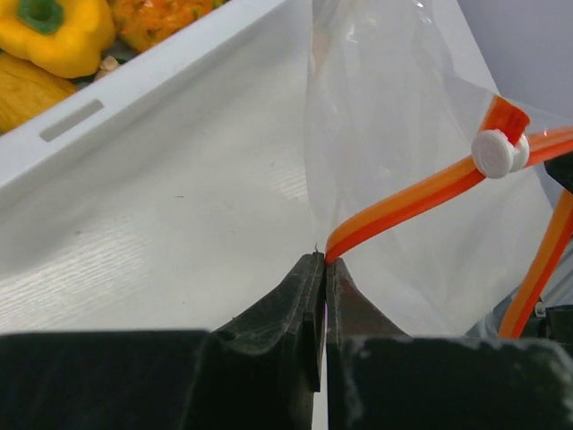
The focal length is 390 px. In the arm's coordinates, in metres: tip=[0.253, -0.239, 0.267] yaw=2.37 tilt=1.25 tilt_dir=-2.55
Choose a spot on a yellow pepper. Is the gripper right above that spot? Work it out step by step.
Yellow pepper: at (55, 33)
Going straight down, the gripper lands at: (195, 307)
Offset right in the picture ≈ -0.133 m
Offset up in the picture ≈ 0.174 m
Picture right, in the arm's axes = (cos(yaw), sin(yaw)) = (cos(2.37), sin(2.37)) = (-0.717, 0.697)
Picture up, in the arm's axes = (-sin(yaw), cos(yaw)) = (-0.697, -0.717)
Move = offset right * picture right + offset up * picture up = -0.133 * (-0.717, 0.697) + 0.174 * (-0.697, -0.717) = (-0.026, -0.217) m
Goal = tip + move = (0.253, -0.239) + (-0.026, -0.217) = (0.227, -0.456) m
Length of the move = sqrt((-0.026)^2 + (-0.217)^2) = 0.219 m
Lined up (within 0.02 m)? 0.219 >= 0.02, so no
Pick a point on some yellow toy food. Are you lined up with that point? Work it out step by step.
Yellow toy food: at (12, 90)
Going straight down, the gripper lands at: (195, 307)
Offset right in the picture ≈ -0.156 m
Offset up in the picture ≈ 0.144 m
Picture right, in the arm's axes = (cos(yaw), sin(yaw)) = (cos(2.37), sin(2.37)) = (-0.717, 0.697)
Picture up, in the arm's axes = (-sin(yaw), cos(yaw)) = (-0.697, -0.717)
Move = offset right * picture right + offset up * picture up = -0.156 * (-0.717, 0.697) + 0.144 * (-0.697, -0.717) = (0.011, -0.212) m
Goal = tip + move = (0.253, -0.239) + (0.011, -0.212) = (0.264, -0.451) m
Length of the move = sqrt(0.011^2 + (-0.212)^2) = 0.212 m
Lined up (within 0.02 m)? 0.212 >= 0.02, so no
